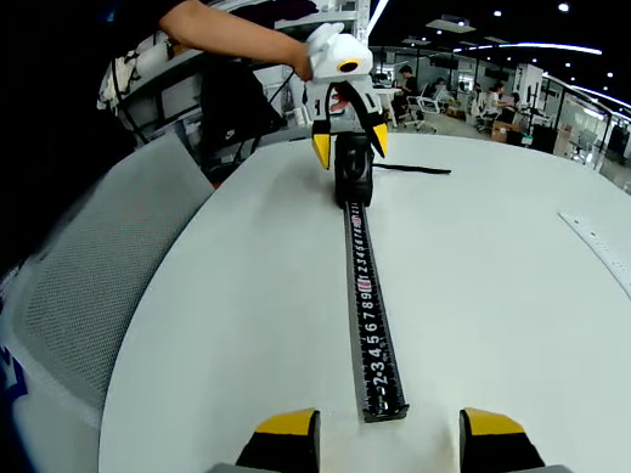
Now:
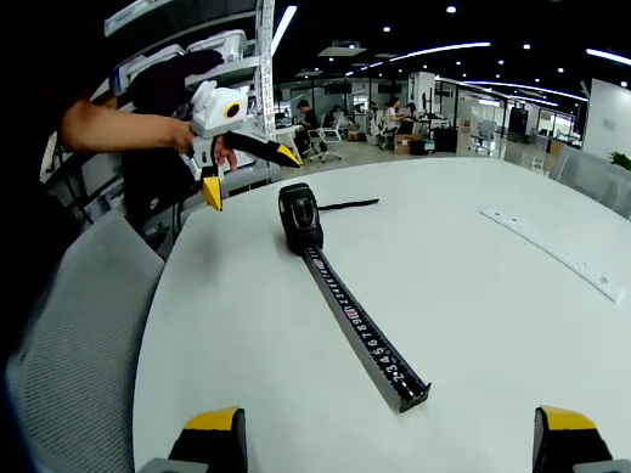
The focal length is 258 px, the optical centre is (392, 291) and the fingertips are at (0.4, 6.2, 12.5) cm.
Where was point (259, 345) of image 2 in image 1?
[260, 295]
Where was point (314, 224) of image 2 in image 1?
[364, 178]
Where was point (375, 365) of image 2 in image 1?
[360, 355]
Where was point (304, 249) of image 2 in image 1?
[347, 203]
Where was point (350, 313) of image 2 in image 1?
[364, 284]
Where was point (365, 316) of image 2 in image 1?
[377, 293]
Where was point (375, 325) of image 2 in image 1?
[383, 306]
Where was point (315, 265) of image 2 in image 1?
[351, 222]
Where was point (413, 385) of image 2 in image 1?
[392, 397]
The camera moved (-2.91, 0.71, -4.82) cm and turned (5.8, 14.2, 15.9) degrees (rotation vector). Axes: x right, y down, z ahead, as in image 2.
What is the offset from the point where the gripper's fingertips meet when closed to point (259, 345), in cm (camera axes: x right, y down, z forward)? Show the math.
Same point in image 1: (260, 295)
Lens distortion: significant, but it mostly cancels in the depth
With the camera's turn undone = (260, 295) rotated by (-5.8, -14.2, -15.9) degrees = (175, 378)
Shift in x = 175 - 259 = -84 px
Pixels from centre = 175 - 392 = -217 px
Depth = (focal length * move right - pixels from centre * move ahead) / shift = (258 * (-2.91) - (-217) * (-4.82)) / (-84) = (-750.78 - 1045.94) / (-84) = -1796.72 / (-84) = 21.4 cm
Right of the camera ~ -12.4 cm
Down from the camera ~ 5.1 cm
Offset = (right, down, depth) - fingertips = (-12.4, 5.1, 21.4) - (0.4, 6.2, 12.5) = (-12.8, -1.1, 8.9) cm
If I closed now, would that point be between the fingertips? no
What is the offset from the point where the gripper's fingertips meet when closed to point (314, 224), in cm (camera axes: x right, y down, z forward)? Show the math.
Same point in image 1: (364, 178)
Lens distortion: small
With the camera's turn undone = (364, 178) rotated by (-5.8, -14.2, -15.9) degrees = (271, 222)
Shift in x = 271 - 314 = -43 px
Pixels from centre = 271 - 392 = -121 px
Depth = (focal length * move right - pixels from centre * move ahead) / shift = (258 * (-2.91) - (-121) * (-4.82)) / (-43) = (-750.78 - 583.22) / (-43) = -1334 / (-43) = 31.0 cm
Right of the camera ~ -9.9 cm
Down from the camera ~ -8.5 cm
Offset = (right, down, depth) - fingertips = (-9.9, -8.5, 31.0) - (0.4, 6.2, 12.5) = (-10.3, -14.7, 18.5) cm
If I closed now, would that point be between the fingertips? no
